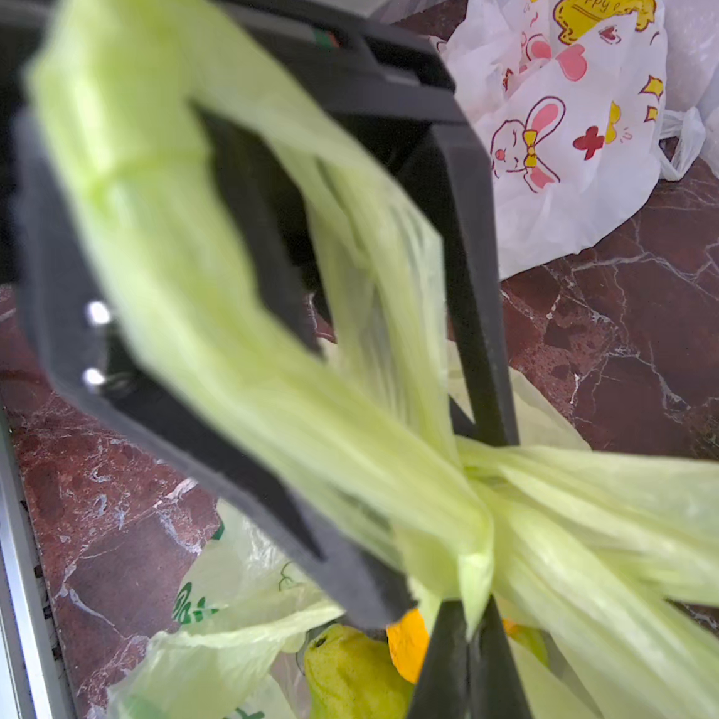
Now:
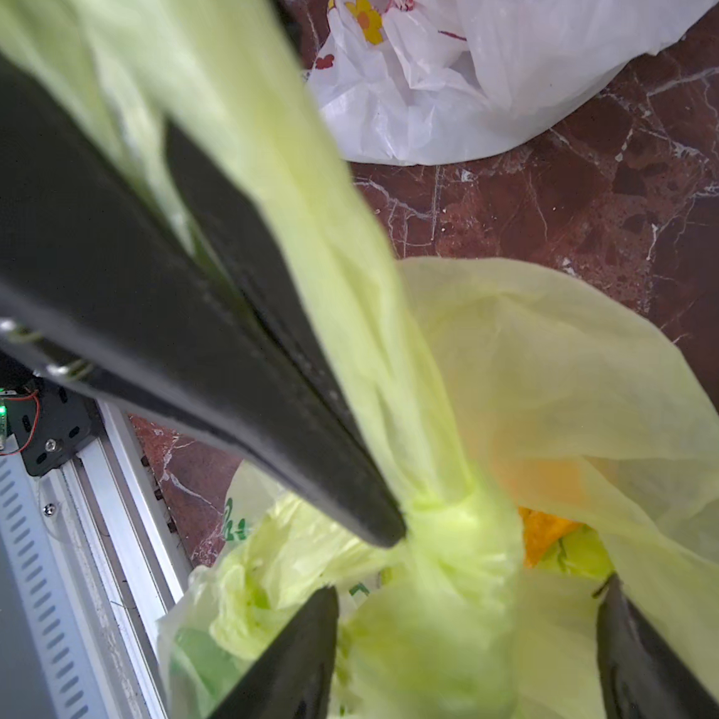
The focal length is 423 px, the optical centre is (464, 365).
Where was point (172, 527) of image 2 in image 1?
[57, 654]
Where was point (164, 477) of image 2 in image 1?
[62, 592]
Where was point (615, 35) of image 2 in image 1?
[548, 241]
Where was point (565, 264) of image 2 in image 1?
hidden
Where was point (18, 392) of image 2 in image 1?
out of view
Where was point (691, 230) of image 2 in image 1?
[605, 382]
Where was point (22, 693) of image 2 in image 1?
out of view
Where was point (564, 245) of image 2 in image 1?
hidden
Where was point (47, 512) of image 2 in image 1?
out of view
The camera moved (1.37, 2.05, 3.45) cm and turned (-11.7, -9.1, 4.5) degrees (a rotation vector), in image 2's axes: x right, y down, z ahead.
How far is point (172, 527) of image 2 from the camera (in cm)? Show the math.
In image 1: (57, 654)
Lens distortion: small, but non-square pixels can throw off triangulation
Estimated depth ≈ 34.3 cm
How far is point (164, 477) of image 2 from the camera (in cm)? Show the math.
In image 1: (62, 592)
Lens distortion: small, but non-square pixels can throw off triangulation
Estimated depth ≈ 34.7 cm
